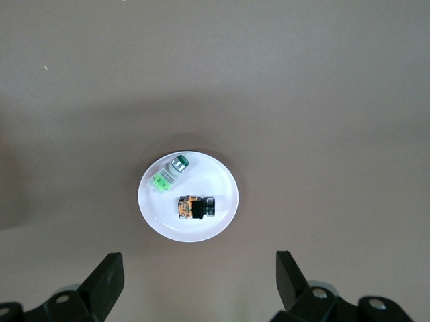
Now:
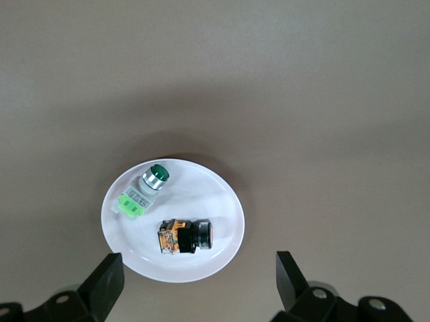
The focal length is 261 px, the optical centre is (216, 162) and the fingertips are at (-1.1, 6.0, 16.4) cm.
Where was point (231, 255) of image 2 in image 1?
[227, 223]
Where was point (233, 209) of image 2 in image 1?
[231, 190]
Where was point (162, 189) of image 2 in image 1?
[183, 173]
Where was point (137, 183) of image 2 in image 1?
[167, 167]
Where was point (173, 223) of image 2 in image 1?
[188, 198]
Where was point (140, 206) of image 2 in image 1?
[168, 183]
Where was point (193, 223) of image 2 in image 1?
[202, 198]
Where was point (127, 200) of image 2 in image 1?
[160, 178]
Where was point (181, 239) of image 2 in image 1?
[194, 208]
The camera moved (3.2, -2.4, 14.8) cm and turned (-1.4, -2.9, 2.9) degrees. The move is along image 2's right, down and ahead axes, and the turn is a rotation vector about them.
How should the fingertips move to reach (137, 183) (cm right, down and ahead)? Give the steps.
In image 1: (167, 167)
Lens distortion: small
With the camera's turn undone = (167, 167) rotated by (1.4, 2.9, -2.9) degrees = (181, 163)
Disparity in x = 181 - 137 = 44 px
Pixels from centre = 181 - 216 = -35 px
Depth = (focal length * move right - pixels from centre * move ahead) / disparity = (261 * 3.2 - (-35) * 14.8) / 44 = (835.2 - (-518)) / 44 = 1353.2 / 44 = 30.8 cm
Right of the camera = (x - centre x) * depth / focal length = (137 - 216) * 30.8 / 261 = -9.3 cm
Down from the camera = (y - centre y) * depth / focal length = (183 - 162) * 30.8 / 261 = 2.5 cm
Offset = (right, down, depth) - fingertips = (-9.3, 2.5, 30.8) - (-1.1, 6.0, 16.4) = (-8.2, -3.5, 14.4) cm
Between the fingers? no
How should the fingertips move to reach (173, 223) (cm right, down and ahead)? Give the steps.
In image 1: (188, 198)
Lens distortion: small
With the camera's turn undone = (188, 198) rotated by (1.4, 2.9, -2.9) degrees = (203, 192)
Disparity in y = 192 - 223 = -31 px
Pixels from centre = 192 - 162 = 30 px
Depth = (focal length * move down - pixels from centre * move ahead) / disparity = (261 * (-2.4) - 30 * 14.8) / (-31) = (-626.4 - 444) / (-31) = -1070.4 / (-31) = 34.5 cm
Right of the camera = (x - centre x) * depth / focal length = (173 - 216) * 34.5 / 261 = -5.7 cm
Down from the camera = (y - centre y) * depth / focal length = (223 - 162) * 34.5 / 261 = 8.1 cm
Offset = (right, down, depth) - fingertips = (-5.7, 8.1, 34.5) - (-1.1, 6.0, 16.4) = (-4.6, 2.1, 18.1) cm
Between the fingers? no
